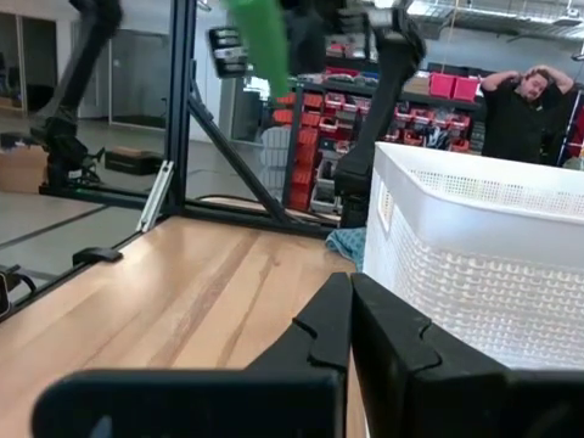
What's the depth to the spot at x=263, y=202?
about 753 mm
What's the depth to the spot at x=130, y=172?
about 3674 mm
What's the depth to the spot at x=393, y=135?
about 2185 mm
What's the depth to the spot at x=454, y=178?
about 414 mm
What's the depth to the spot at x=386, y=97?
about 704 mm
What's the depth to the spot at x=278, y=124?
about 2702 mm
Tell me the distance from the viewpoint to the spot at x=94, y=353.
about 370 mm
